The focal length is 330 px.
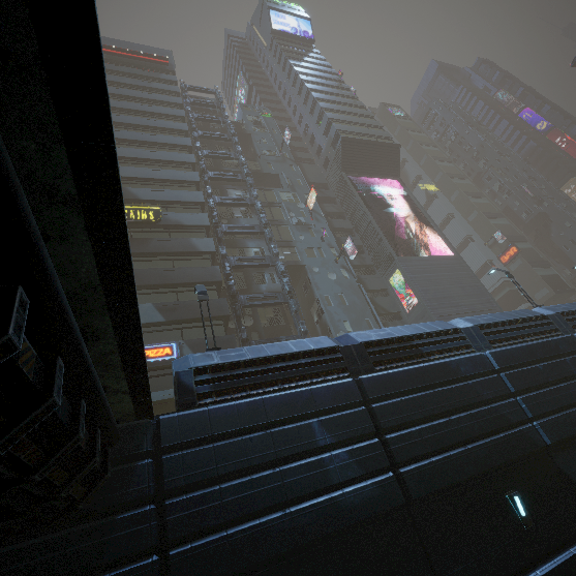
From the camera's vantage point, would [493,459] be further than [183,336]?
No

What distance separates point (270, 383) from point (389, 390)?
151 inches

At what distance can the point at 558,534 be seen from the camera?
9108 millimetres

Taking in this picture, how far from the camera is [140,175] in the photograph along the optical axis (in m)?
29.3

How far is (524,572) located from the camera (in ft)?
27.7

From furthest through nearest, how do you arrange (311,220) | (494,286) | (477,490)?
(494,286)
(311,220)
(477,490)

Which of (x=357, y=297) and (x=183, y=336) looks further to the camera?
(x=357, y=297)

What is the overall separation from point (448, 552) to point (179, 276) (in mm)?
20634

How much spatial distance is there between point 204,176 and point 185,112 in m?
14.6

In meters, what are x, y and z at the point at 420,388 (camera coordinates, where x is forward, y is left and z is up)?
(10.93, -4.47, -3.39)

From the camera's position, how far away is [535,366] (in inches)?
508

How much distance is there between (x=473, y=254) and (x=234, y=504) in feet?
198

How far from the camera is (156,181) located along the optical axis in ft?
97.7

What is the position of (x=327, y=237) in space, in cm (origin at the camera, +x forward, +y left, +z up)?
(3545, -426, 540)

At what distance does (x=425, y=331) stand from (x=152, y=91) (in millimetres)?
42289

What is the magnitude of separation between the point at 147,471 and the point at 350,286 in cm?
2597

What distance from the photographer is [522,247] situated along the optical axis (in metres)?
54.6

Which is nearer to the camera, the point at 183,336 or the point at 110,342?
the point at 110,342

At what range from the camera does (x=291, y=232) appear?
34.6 m

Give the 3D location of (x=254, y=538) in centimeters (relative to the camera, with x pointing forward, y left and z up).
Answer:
(724, 73, -556)

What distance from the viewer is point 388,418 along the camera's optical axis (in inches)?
389

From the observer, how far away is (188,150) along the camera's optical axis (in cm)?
3465

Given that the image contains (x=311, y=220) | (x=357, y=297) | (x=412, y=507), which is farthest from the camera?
(x=311, y=220)
